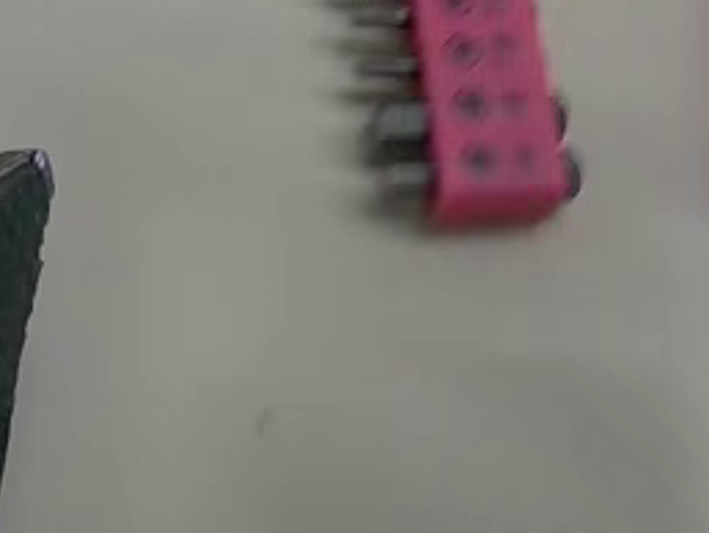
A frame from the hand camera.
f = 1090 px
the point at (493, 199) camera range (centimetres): 13.2
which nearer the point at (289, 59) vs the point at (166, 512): point at (166, 512)
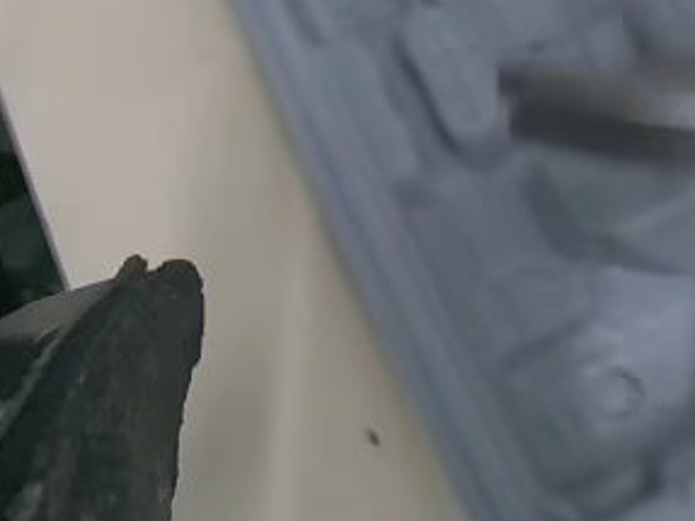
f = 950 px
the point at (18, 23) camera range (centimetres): 20.6
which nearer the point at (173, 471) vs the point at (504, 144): point at (173, 471)
